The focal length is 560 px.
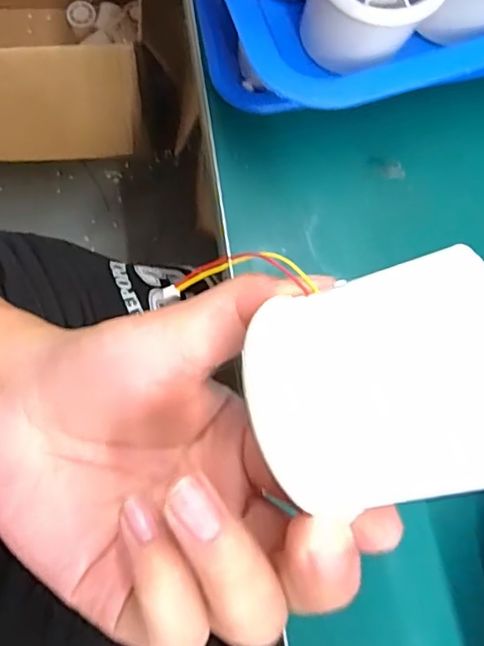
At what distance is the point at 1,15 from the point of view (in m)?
1.036

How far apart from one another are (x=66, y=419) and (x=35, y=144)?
63.5 cm

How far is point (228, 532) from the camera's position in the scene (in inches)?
6.27

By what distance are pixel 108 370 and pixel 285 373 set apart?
0.061 metres

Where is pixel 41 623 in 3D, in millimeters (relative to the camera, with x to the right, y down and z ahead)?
(-134, 188, 406)

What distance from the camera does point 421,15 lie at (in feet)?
0.706

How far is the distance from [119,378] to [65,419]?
0.93 inches

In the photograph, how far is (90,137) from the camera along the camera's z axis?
2.325 feet

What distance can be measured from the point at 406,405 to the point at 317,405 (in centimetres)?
2.1

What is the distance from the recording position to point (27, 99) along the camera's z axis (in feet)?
2.153

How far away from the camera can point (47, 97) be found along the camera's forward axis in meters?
0.656

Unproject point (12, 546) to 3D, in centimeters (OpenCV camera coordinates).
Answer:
(-7.4, 6.7, 18.9)

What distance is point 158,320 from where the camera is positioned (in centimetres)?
18.4

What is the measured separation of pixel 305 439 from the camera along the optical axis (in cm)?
15.0

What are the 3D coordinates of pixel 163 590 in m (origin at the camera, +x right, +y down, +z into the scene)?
(-0.022, 0.066, 0.163)

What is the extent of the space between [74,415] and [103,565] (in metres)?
0.044

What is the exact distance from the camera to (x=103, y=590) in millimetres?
183
